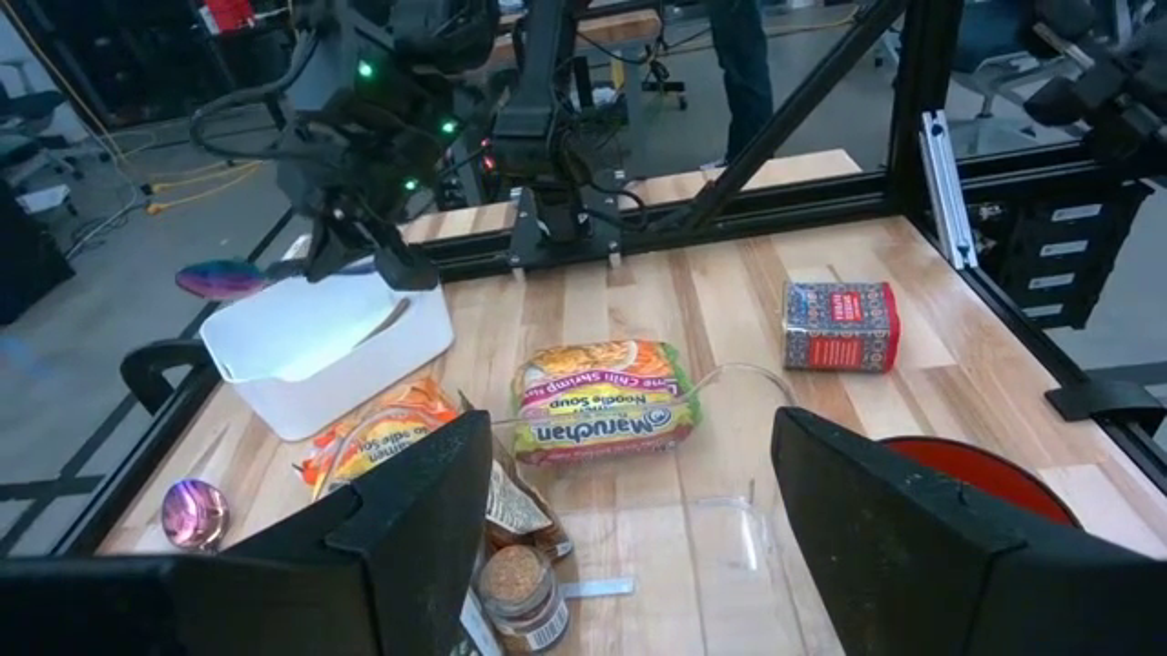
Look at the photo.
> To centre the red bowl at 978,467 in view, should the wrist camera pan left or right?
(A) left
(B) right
(B) right
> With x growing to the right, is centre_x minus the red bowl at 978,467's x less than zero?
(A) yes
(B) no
(A) yes
